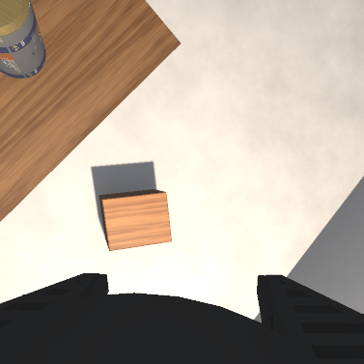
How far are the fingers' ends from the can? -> I estimate 25.9 centimetres.
